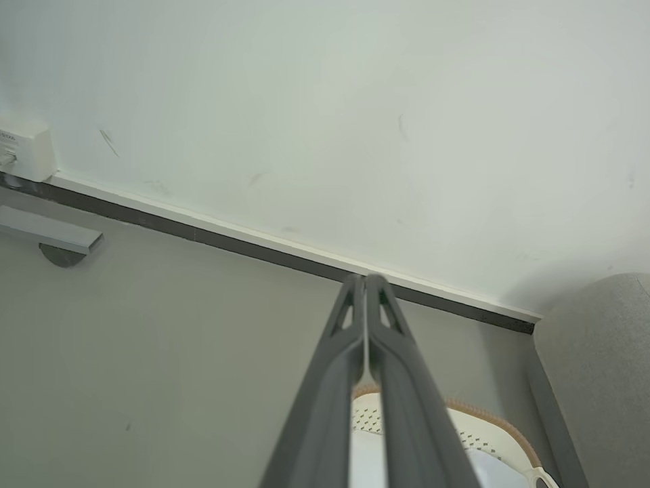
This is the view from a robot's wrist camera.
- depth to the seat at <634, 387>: 411 mm.
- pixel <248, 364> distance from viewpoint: 561 mm.
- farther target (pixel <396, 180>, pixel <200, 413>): Pixel <396, 180>.
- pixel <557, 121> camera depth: 498 mm.
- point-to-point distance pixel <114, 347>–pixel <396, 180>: 536 mm.
